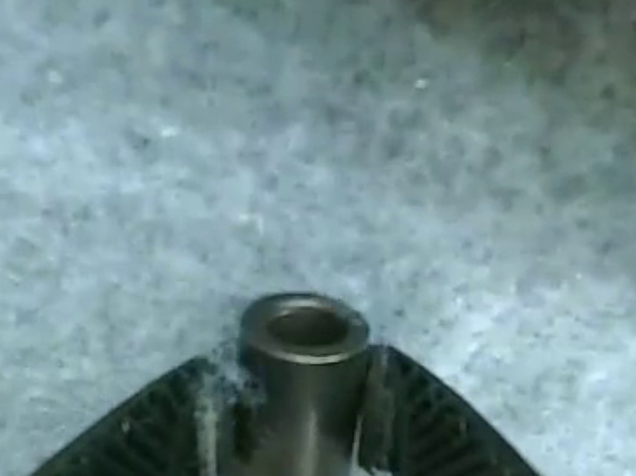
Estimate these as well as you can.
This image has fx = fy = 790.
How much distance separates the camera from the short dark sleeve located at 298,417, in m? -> Approx. 0.107 meters.
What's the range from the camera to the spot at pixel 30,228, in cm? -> Approx. 10.8 centimeters.
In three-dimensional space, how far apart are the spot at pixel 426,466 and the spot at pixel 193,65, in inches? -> Approx. 2.3 inches.
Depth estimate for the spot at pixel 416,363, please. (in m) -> Approx. 0.117 meters.
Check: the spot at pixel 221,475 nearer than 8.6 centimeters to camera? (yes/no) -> No.
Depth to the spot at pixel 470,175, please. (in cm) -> Approx. 10.6 centimeters.
